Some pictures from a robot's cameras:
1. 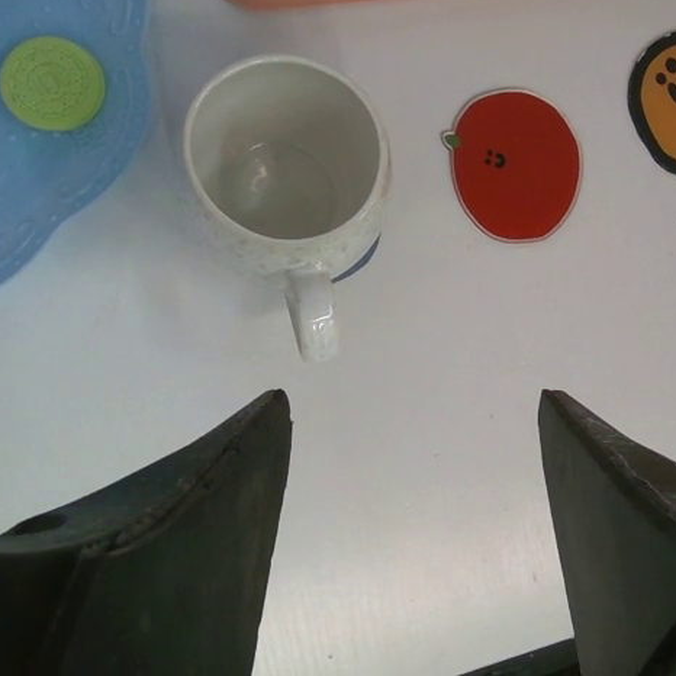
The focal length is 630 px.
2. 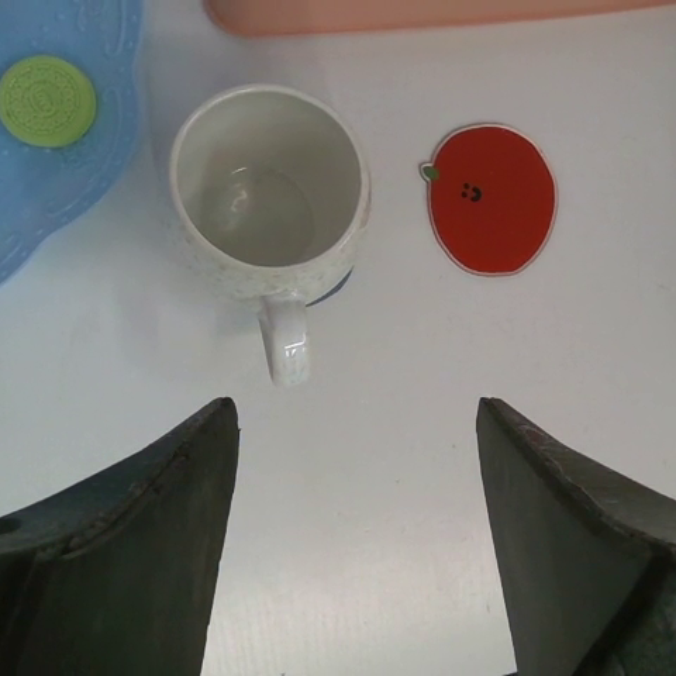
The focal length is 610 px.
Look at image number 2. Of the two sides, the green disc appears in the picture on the left.
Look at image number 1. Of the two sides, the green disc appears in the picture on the left.
